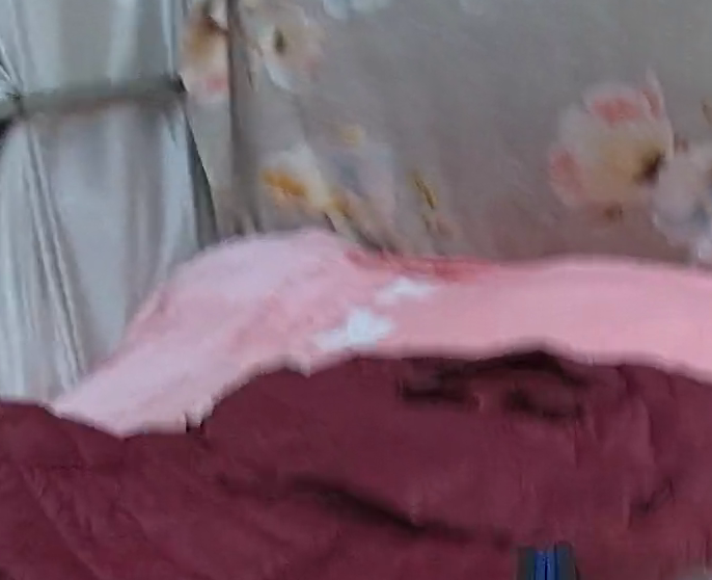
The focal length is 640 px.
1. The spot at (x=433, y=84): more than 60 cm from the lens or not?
Yes
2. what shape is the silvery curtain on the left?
It's pinched in at the tie and flares out above and below it.
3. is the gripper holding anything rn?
nothing that I can see
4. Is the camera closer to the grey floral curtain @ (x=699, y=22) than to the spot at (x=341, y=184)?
Yes
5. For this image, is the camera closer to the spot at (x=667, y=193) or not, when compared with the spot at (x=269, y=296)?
Yes
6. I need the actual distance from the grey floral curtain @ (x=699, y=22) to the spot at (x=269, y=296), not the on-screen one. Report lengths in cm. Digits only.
72.1
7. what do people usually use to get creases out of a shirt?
an iron or steamer
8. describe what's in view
A blurry view of rumpled maroon fabric in front of a pink blanket-like cloth, with a grey floral backdrop and a tied-back silvery curtain on the left.
